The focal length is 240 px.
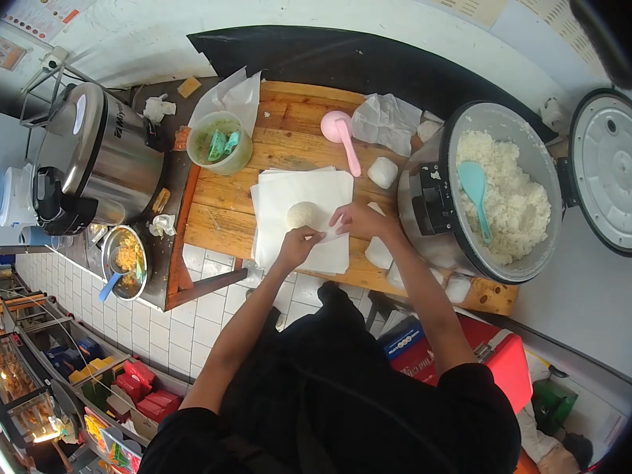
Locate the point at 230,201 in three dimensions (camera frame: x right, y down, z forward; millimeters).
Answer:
(-251, -106, 677)

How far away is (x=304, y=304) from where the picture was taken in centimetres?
143.2

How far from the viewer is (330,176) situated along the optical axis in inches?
26.97

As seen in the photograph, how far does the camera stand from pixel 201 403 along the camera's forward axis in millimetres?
236

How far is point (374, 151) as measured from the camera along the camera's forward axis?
0.67 m

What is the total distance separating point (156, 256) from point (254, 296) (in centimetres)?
43.0

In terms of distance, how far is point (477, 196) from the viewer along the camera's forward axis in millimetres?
475

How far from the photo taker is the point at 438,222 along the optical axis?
1.187 feet

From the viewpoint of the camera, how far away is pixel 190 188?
0.65 meters

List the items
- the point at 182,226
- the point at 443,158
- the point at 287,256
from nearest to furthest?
the point at 443,158
the point at 287,256
the point at 182,226

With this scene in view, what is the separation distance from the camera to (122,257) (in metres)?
0.60

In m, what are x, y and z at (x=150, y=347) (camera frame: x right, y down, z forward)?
(-1.364, 0.921, 1.514)

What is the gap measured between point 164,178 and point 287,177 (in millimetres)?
384

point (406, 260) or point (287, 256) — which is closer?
point (406, 260)

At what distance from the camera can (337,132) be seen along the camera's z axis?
2.105ft

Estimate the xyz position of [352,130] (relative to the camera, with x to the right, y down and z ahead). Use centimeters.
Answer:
(10.8, -30.7, 65.0)

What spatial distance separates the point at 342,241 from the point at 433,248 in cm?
29.2

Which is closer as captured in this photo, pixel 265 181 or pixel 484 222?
pixel 484 222

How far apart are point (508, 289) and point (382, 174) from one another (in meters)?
0.63

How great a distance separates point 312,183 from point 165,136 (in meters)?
0.51

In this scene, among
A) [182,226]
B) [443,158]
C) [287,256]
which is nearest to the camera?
[443,158]

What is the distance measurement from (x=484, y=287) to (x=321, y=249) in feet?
1.89
